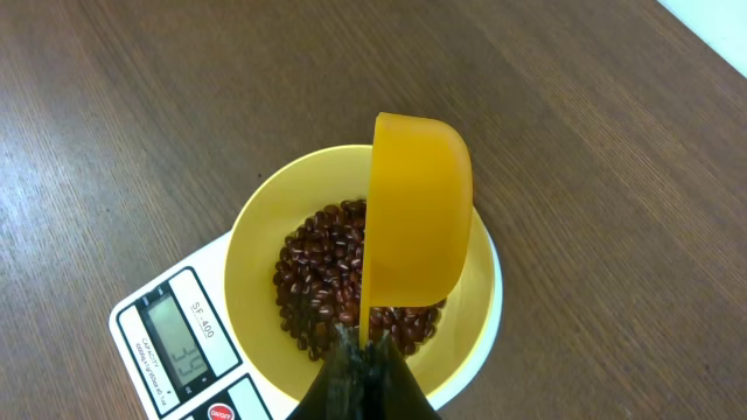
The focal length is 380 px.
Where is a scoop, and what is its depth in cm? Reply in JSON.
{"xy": [418, 211], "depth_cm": 10.6}
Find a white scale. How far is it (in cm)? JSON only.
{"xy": [199, 383], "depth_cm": 21.2}
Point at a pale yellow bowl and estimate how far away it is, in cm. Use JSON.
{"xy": [322, 180], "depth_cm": 19.8}
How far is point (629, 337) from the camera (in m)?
0.238
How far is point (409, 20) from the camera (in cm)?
31.8
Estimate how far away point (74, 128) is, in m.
0.285
